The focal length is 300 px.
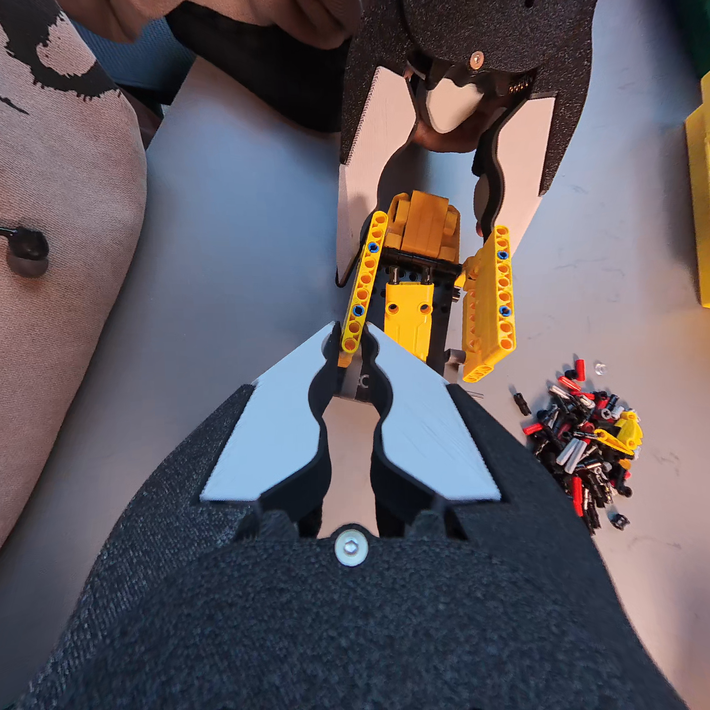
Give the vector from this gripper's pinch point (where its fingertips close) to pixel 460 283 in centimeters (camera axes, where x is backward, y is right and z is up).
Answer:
(-2.8, 6.4, 2.9)

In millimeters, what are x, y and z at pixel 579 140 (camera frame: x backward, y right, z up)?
(-261, 196, 187)

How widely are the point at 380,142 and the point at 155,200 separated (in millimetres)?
160

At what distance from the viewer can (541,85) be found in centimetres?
13.4

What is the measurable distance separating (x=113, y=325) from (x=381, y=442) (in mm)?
197

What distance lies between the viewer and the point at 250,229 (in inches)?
8.25

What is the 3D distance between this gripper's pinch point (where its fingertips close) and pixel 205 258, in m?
0.12

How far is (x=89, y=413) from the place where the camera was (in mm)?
177

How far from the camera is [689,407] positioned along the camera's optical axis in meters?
0.23

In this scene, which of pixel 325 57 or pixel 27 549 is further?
pixel 325 57

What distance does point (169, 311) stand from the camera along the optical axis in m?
0.19

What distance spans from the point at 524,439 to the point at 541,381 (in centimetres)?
4.4

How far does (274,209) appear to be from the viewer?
21.4cm

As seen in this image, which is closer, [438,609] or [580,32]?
[438,609]

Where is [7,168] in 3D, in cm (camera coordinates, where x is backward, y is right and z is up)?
(-12.7, -14.8, 8.0)

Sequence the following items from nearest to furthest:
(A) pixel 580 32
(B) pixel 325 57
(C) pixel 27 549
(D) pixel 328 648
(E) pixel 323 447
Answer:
(D) pixel 328 648
(E) pixel 323 447
(A) pixel 580 32
(C) pixel 27 549
(B) pixel 325 57

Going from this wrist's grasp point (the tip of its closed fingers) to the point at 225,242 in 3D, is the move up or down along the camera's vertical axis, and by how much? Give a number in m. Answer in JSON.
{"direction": "up", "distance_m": 0.063}

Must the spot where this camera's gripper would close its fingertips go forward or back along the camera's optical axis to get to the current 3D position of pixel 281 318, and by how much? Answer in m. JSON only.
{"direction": "forward", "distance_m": 0.049}

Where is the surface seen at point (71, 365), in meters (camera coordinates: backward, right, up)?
(-0.156, -0.149, -0.006)

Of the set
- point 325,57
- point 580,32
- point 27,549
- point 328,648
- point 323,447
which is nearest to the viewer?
point 328,648

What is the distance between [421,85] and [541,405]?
211mm

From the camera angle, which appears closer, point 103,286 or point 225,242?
point 103,286

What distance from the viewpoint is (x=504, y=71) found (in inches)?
5.11

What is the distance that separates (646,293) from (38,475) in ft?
1.41

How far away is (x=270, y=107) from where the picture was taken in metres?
0.23

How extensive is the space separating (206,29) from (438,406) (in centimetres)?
30.9

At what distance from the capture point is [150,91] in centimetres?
28.7
